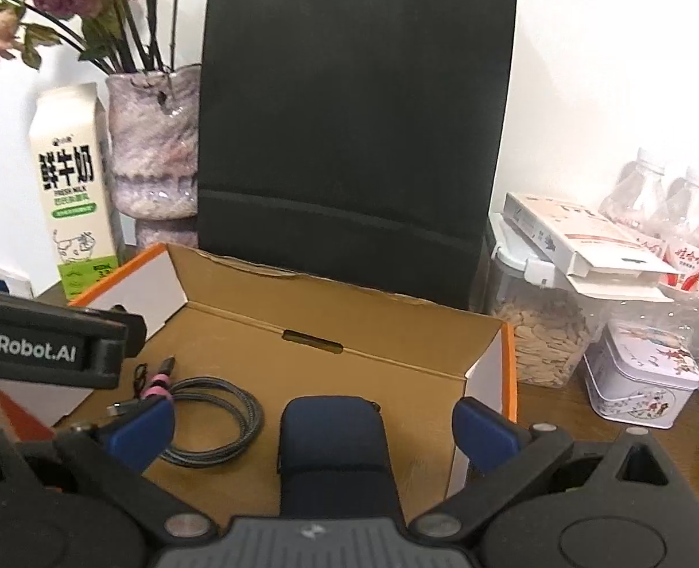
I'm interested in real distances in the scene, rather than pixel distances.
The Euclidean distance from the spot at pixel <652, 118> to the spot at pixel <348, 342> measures 37.9 cm.
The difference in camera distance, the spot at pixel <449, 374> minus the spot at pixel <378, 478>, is 12.1 cm.
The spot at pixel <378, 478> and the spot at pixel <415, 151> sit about 22.5 cm from each other.
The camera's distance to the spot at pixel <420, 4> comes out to 25.0 cm.
